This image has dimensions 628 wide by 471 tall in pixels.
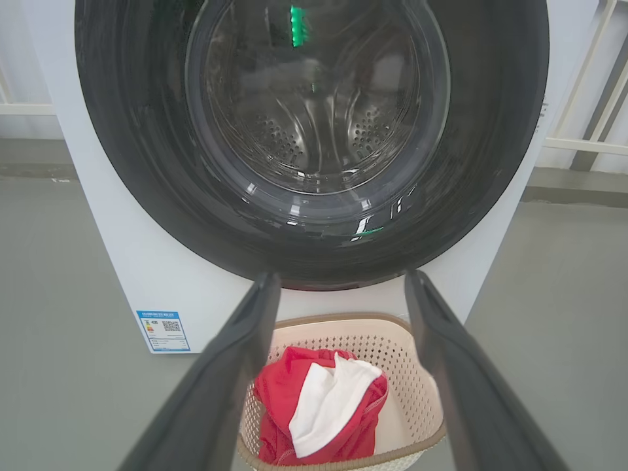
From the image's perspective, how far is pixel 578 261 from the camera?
2.872ft

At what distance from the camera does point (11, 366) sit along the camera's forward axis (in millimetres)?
586

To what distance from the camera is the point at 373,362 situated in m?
0.56

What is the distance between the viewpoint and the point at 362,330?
535mm

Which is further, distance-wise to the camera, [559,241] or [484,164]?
[559,241]

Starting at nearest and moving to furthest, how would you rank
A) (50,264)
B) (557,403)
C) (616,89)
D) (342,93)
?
(342,93) < (557,403) < (50,264) < (616,89)

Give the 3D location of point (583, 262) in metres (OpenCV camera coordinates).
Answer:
(0.801, 0.082, 0.870)

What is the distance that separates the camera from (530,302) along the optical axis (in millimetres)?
737

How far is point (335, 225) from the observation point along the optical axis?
444mm

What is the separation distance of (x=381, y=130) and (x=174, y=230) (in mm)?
290

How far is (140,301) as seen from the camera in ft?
1.72

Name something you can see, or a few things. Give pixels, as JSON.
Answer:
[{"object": "basket", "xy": [410, 366]}, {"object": "glass bowl", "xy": [322, 98]}]

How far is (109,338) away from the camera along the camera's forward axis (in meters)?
0.64

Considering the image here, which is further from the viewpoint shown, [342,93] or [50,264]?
[50,264]

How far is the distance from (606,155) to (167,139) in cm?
171.2

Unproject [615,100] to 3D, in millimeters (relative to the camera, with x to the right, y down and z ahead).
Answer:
(1176, -530, 1099)

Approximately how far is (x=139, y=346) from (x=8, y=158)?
3.104ft

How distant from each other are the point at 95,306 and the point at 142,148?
1.689 ft
